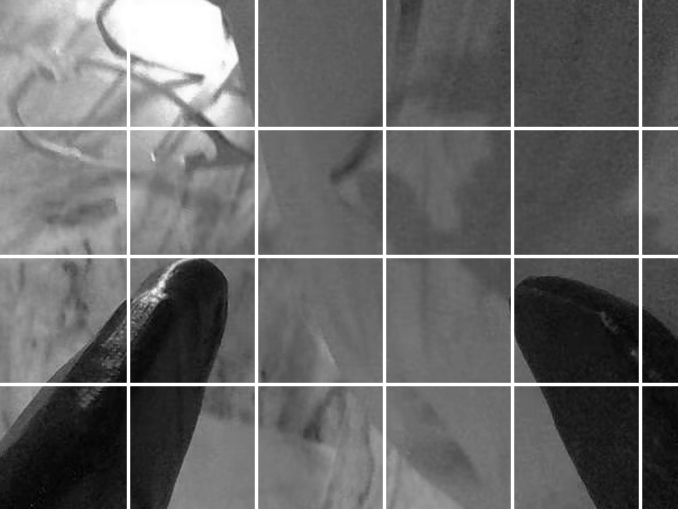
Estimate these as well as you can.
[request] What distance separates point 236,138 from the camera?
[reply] 1.115 m
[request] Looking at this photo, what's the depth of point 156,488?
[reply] 0.067 m
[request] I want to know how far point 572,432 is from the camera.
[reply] 0.078 m
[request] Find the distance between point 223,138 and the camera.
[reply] 0.954 m
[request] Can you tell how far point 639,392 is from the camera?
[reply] 0.061 m
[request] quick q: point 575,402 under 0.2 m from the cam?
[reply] Yes
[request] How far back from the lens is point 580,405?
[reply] 0.076 m
